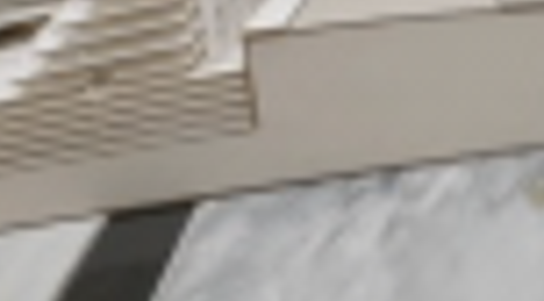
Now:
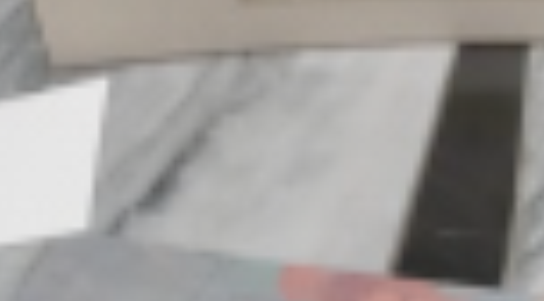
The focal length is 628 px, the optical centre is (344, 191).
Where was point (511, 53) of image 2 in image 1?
[172, 217]
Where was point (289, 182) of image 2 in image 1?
out of view
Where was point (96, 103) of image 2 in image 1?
out of view
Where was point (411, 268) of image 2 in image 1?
out of view
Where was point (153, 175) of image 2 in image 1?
out of view
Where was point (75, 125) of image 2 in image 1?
out of view
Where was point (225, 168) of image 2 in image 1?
out of view
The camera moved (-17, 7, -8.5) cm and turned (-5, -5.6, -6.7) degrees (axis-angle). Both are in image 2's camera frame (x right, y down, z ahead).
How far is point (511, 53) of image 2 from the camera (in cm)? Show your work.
In image 1: (172, 217)
Lens distortion: too large to triangulate
Depth by eye ~ 40.4 cm
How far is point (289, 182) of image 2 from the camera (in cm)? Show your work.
In image 1: out of view, so can't triangulate
Depth by eye ~ 31.1 cm
